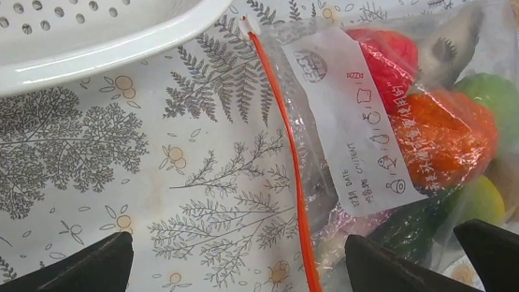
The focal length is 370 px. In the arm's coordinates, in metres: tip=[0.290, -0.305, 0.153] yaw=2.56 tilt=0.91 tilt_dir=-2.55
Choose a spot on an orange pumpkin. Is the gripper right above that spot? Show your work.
Orange pumpkin: pixel (447, 134)
Spot straight below the gripper: (161, 213)
Gap right in the picture ~ 0.176 m
Gap up in the picture ~ 0.056 m
Picture right, in the arm's axes = (cos(yaw), sin(yaw)) = (cos(2.56), sin(2.56)) = (-0.836, 0.549)
Picture up, in the arm's axes = (-sin(yaw), cos(yaw)) = (-0.549, -0.836)
Move = gap right * picture right + gap up * picture up = 0.176 * (-0.836, 0.549) + 0.056 * (-0.549, -0.836) = (-0.178, 0.050) m
Goal = tip + move = (0.290, -0.305) + (-0.178, 0.050) = (0.112, -0.255) m
Length of the move = sqrt((-0.178)**2 + 0.050**2) = 0.185 m
Lined up (within 0.02 m)? 0.185 >= 0.02, so no
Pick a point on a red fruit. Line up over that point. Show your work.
Red fruit: pixel (391, 54)
Spot straight below the gripper: (161, 213)
Gap right in the picture ~ 0.142 m
Gap up in the picture ~ 0.111 m
Picture right, in the arm's axes = (cos(yaw), sin(yaw)) = (cos(2.56), sin(2.56)) = (-0.836, 0.549)
Picture up, in the arm's axes = (-sin(yaw), cos(yaw)) = (-0.549, -0.836)
Move = gap right * picture right + gap up * picture up = 0.142 * (-0.836, 0.549) + 0.111 * (-0.549, -0.836) = (-0.180, -0.015) m
Goal = tip + move = (0.290, -0.305) + (-0.180, -0.015) = (0.110, -0.320) m
Length of the move = sqrt((-0.180)**2 + (-0.015)**2) = 0.181 m
Lined up before moving (within 0.02 m)? 0.181 >= 0.02, so no
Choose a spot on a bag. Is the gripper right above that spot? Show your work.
Bag: pixel (403, 110)
Spot straight below the gripper: (161, 213)
Gap right in the picture ~ 0.153 m
Gap up in the picture ~ 0.073 m
Picture right, in the arm's axes = (cos(yaw), sin(yaw)) = (cos(2.56), sin(2.56)) = (-0.836, 0.549)
Picture up, in the arm's axes = (-sin(yaw), cos(yaw)) = (-0.549, -0.836)
Move = gap right * picture right + gap up * picture up = 0.153 * (-0.836, 0.549) + 0.073 * (-0.549, -0.836) = (-0.168, 0.023) m
Goal = tip + move = (0.290, -0.305) + (-0.168, 0.023) = (0.122, -0.282) m
Length of the move = sqrt((-0.168)**2 + 0.023**2) = 0.170 m
Lined up (within 0.02 m)? 0.170 >= 0.02, so no
